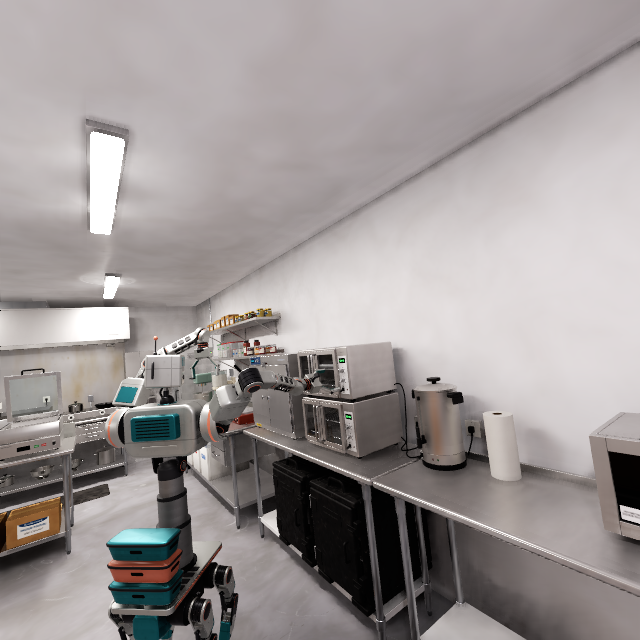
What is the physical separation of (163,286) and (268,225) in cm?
242.9

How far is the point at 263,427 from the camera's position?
2.854 m

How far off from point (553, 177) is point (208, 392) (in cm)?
435.7

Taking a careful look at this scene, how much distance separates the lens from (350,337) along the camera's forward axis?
2.606 meters

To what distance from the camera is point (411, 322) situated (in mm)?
2110

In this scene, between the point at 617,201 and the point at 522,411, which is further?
the point at 522,411

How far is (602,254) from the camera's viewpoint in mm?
1320

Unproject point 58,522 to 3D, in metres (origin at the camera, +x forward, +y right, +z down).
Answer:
(2.872, -2.293, 1.776)

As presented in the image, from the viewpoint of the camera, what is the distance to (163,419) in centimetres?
159.4

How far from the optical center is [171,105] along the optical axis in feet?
4.222

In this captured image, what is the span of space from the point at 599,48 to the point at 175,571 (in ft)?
8.927

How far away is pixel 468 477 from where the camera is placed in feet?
5.005

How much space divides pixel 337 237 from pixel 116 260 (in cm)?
210.6

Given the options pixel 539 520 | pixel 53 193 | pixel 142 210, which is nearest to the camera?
pixel 539 520

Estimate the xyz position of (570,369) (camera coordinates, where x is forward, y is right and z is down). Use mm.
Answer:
(1423, 1088, 215)

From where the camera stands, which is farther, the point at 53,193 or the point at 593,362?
the point at 53,193

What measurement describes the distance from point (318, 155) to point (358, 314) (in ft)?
3.881

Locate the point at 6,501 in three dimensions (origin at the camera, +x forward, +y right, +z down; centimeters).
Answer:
(426.1, -407.8, 236.1)

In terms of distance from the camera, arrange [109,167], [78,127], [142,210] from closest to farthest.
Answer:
1. [78,127]
2. [109,167]
3. [142,210]

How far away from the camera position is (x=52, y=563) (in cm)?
276.3

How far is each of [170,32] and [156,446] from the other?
1.678m

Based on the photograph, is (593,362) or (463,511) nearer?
(463,511)

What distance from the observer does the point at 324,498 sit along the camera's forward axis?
1941 millimetres
